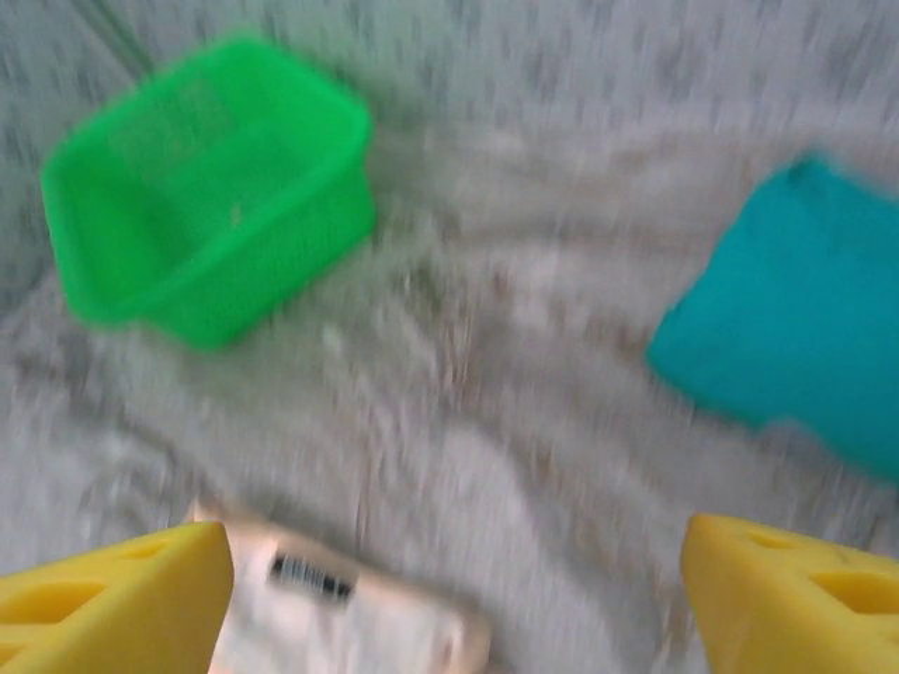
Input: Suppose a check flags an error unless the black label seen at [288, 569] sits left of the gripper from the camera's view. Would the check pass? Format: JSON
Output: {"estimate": "yes"}
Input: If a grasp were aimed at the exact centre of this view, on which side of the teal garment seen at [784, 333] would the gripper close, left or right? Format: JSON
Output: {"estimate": "left"}
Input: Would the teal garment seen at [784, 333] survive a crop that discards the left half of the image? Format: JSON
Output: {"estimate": "yes"}
